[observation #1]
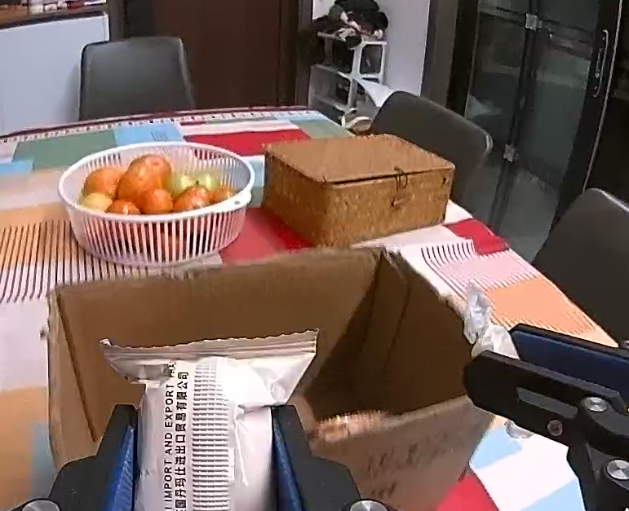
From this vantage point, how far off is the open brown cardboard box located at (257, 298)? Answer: Close to 33.9 cm.
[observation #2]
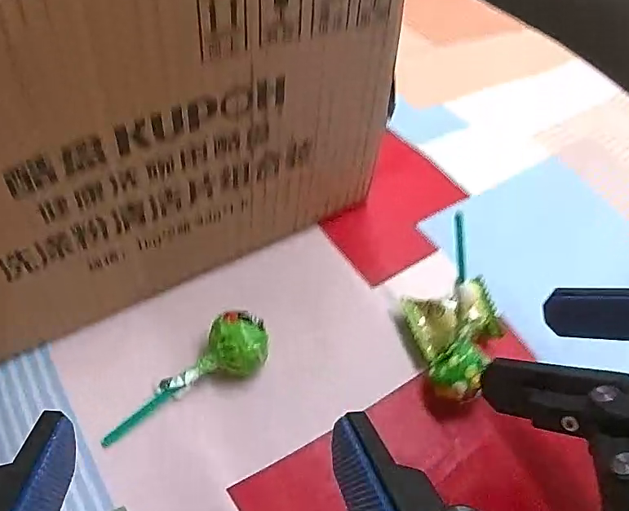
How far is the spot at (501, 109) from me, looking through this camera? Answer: 36.5 cm from the camera.
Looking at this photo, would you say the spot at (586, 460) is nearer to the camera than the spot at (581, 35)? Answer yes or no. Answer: yes
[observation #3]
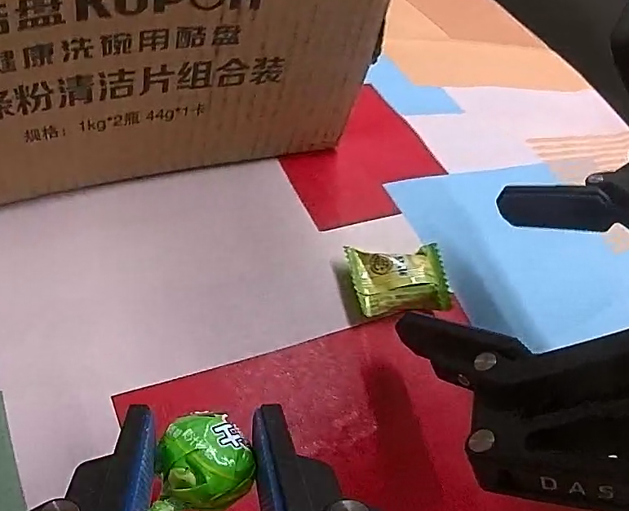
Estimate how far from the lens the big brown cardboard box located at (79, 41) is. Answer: Close to 14.3 cm.
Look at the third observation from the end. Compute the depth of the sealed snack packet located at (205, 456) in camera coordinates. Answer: Close to 9.4 cm.
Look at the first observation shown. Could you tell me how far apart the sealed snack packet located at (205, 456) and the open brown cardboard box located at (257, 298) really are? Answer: About 24.6 cm, straight-line.
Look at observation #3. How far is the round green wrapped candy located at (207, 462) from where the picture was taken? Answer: The depth is 10.5 cm.
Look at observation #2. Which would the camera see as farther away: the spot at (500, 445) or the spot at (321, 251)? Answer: The spot at (321, 251) is more distant.
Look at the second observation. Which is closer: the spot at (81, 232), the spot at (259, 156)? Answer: It's the spot at (81, 232).
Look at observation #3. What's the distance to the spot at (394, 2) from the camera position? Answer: Estimated at 43.0 cm.
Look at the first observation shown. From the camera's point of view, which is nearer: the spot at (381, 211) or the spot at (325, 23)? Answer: the spot at (381, 211)
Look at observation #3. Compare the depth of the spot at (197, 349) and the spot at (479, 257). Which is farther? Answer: That would be the spot at (479, 257).
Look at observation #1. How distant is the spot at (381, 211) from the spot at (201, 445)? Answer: They're about 60.2 cm apart.
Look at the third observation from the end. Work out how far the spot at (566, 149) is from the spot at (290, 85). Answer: Just about 145.1 cm.
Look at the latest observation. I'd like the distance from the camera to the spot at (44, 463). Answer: Approximately 13.3 cm.
